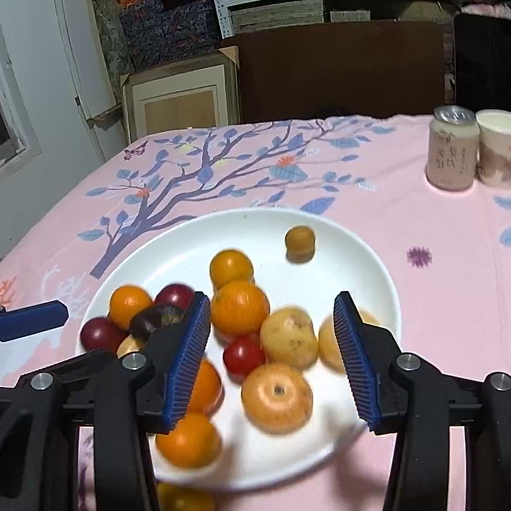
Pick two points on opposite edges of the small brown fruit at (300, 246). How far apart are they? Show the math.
Physical size ~ 3.5 cm
Opposite edges: (298, 225), (303, 263)
Apparent size = sqrt((303 - 298)**2 + (263 - 225)**2) = 38 px
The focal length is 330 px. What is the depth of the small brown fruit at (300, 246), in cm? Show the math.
Depth = focal length * physical size / apparent size = 330 * 3.5 / 38 = 30.4 cm
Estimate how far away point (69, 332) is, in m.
0.273
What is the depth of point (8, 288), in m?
0.327
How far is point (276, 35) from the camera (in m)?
1.153
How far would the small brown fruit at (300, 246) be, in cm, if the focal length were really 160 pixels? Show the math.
Depth = focal length * physical size / apparent size = 160 * 3.5 / 38 = 14.7 cm
